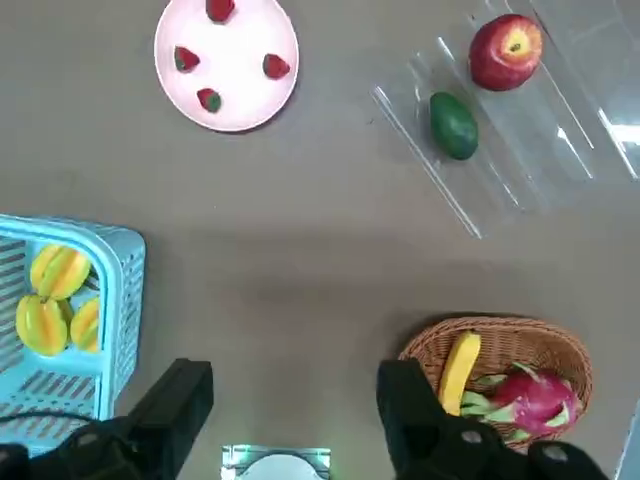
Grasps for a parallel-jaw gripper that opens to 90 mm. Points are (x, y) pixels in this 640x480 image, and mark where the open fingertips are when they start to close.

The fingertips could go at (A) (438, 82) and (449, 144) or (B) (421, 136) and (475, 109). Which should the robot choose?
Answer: B

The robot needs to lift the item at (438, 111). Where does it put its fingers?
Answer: [[426, 141], [472, 112]]

